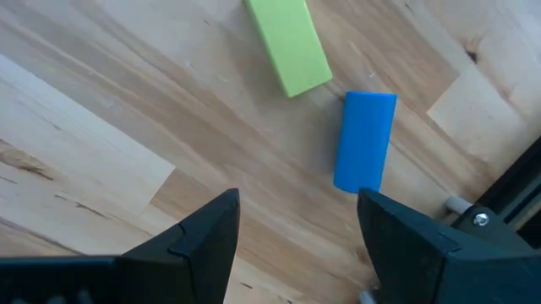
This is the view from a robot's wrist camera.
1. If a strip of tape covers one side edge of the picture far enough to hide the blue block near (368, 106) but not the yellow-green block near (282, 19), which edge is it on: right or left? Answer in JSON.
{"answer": "right"}
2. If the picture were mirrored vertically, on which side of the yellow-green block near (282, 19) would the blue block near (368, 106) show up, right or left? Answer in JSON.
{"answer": "right"}
